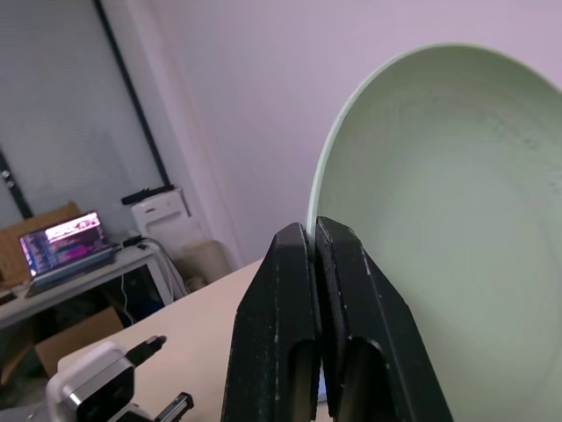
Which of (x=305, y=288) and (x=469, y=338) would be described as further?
(x=469, y=338)

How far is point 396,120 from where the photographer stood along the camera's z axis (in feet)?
0.425

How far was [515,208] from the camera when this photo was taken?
6.09 inches

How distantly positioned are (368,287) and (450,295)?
0.267 feet

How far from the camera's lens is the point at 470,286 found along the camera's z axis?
135mm

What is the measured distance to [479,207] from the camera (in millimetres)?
147

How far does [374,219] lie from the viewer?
4.84 inches

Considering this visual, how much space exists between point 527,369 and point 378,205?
3.34 inches

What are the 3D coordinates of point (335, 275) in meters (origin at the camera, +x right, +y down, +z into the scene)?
(0.012, 0.013, 0.070)

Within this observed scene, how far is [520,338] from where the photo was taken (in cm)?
13.4

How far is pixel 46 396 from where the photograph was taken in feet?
0.693

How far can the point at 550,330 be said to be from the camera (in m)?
0.136

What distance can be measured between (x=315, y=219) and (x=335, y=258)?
0.068 ft

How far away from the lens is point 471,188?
0.484 feet

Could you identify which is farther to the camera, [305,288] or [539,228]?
[539,228]

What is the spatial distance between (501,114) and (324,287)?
134 mm

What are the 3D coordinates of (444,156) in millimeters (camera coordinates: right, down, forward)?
(70, -23, 144)

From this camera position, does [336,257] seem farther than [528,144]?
No

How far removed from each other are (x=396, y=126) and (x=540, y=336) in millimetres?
100

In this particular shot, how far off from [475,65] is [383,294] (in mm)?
119

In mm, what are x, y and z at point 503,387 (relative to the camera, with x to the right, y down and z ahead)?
(82, 64, 125)
